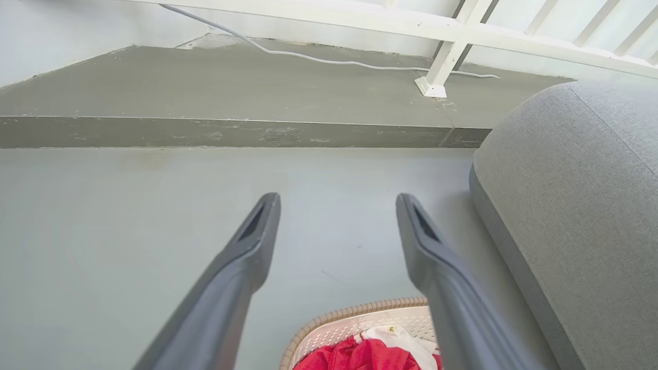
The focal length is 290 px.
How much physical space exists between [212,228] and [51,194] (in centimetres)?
26.9

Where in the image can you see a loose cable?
[315,59]

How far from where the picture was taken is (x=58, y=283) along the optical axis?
38.7 centimetres

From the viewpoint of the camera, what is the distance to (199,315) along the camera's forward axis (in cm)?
6.3

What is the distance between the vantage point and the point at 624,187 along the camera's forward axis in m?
0.34

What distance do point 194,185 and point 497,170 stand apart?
21.42 inches

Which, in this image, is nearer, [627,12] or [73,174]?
[73,174]

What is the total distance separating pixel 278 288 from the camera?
0.46 meters

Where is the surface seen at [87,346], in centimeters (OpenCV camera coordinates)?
(-31.0, 20.7, 35.3)

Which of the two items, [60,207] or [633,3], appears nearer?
[60,207]

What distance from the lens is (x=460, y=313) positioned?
6.4cm

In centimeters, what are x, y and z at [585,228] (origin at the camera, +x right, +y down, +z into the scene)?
(34.2, 5.8, 37.8)

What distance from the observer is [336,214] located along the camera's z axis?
56.3 centimetres

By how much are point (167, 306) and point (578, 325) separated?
1.880 feet

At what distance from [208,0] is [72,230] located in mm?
435

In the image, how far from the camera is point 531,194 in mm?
450

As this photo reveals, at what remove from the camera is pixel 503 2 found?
794 millimetres
